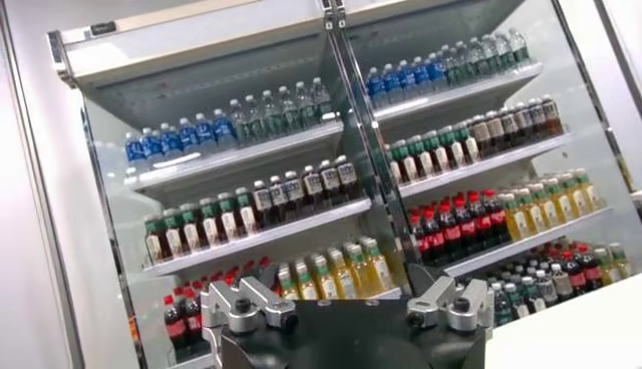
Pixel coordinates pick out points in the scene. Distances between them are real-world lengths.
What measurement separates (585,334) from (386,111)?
107.9 centimetres

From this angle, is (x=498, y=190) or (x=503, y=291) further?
(x=498, y=190)

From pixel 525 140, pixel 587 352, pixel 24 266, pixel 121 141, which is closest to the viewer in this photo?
pixel 587 352

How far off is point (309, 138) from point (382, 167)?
327 mm

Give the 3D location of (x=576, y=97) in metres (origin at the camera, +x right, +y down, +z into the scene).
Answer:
(1.089, -0.393, 1.400)

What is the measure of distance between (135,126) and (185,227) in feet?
1.818

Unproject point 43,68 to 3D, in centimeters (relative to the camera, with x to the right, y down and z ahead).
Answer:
(-155.6, -67.8, 183.7)

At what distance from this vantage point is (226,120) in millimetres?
1321

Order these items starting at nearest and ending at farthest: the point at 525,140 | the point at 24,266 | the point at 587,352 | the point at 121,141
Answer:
the point at 587,352 < the point at 121,141 < the point at 525,140 < the point at 24,266

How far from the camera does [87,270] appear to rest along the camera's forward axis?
1.738 m

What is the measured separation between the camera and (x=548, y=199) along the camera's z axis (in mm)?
1393

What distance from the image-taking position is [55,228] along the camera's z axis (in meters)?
1.736

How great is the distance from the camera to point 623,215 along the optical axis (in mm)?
1362

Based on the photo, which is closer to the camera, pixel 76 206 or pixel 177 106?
pixel 177 106

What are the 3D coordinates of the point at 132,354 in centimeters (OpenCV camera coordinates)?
(-98.1, 85.6, 170.7)

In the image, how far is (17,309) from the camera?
1.674 m

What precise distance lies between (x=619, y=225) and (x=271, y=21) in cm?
166.1

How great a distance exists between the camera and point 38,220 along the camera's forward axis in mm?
1676

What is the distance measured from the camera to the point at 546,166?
1662 millimetres

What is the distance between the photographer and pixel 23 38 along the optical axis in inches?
72.64

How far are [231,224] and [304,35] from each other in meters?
0.800

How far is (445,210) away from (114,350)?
1.788 m
